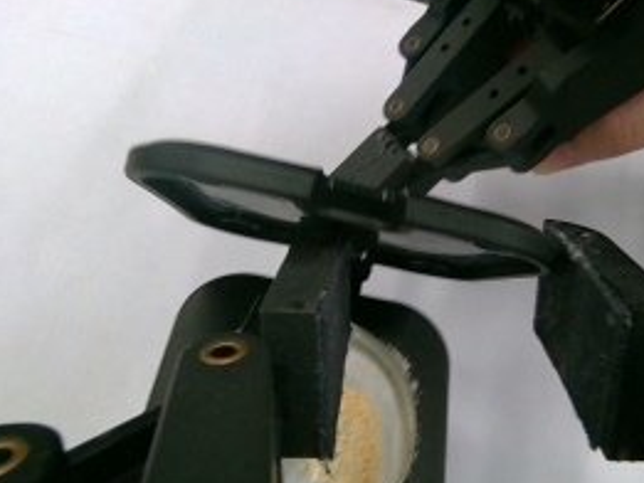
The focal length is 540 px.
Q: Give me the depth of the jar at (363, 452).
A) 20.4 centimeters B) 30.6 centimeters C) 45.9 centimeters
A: A
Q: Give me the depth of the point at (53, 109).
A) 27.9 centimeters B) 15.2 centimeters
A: A
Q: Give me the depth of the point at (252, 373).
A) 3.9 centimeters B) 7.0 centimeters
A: B
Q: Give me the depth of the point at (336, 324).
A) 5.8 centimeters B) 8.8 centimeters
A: B
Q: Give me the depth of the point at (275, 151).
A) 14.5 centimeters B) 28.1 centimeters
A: B
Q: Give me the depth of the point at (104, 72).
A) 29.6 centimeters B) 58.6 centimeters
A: A
